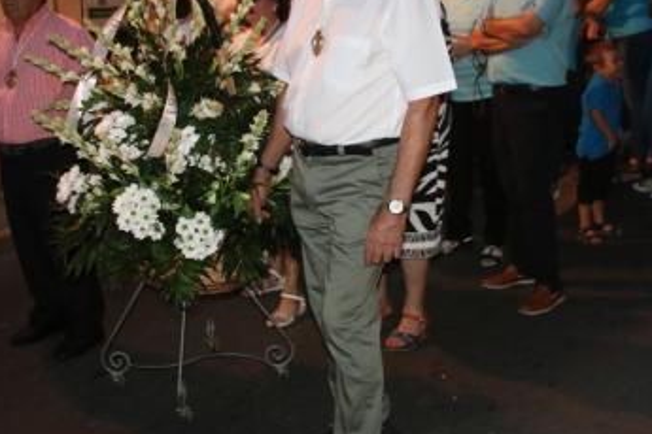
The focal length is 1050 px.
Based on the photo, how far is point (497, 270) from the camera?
668cm

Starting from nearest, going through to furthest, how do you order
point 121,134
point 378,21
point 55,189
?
1. point 378,21
2. point 121,134
3. point 55,189

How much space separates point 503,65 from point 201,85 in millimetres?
1918

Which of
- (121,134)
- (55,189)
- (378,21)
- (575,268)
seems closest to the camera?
(378,21)

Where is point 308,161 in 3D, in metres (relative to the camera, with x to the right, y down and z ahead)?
(-0.06, -0.20, 3.72)

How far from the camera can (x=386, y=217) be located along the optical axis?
3499 mm

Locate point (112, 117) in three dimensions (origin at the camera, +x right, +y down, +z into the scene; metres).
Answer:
(-0.89, -0.42, 4.38)

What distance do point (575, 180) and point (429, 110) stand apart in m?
6.02

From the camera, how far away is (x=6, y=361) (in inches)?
211

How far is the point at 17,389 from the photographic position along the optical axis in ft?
16.3

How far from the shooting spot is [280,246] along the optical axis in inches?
184

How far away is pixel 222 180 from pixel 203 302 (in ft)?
6.01

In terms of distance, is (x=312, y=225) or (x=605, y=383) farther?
(x=605, y=383)

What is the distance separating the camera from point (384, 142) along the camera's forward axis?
362 centimetres

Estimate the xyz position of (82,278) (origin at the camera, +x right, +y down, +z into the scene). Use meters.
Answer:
(-1.23, 0.31, 5.33)

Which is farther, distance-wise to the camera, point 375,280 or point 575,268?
point 575,268

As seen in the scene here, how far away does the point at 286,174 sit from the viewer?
4.49 meters

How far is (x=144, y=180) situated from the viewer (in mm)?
4357

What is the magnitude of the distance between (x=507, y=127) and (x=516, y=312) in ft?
3.41

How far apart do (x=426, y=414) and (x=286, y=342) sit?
3.18 feet

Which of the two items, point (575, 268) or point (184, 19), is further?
point (575, 268)

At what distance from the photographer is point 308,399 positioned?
481 centimetres

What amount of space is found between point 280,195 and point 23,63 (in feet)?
5.12
